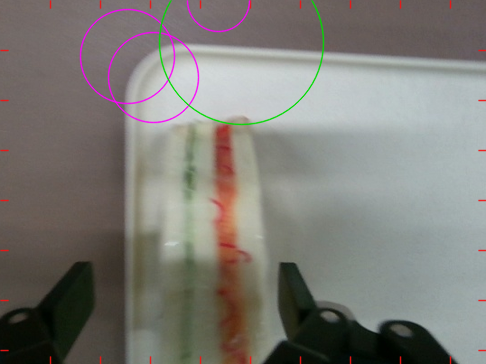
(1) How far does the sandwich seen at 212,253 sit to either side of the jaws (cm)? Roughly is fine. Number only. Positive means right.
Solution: 1
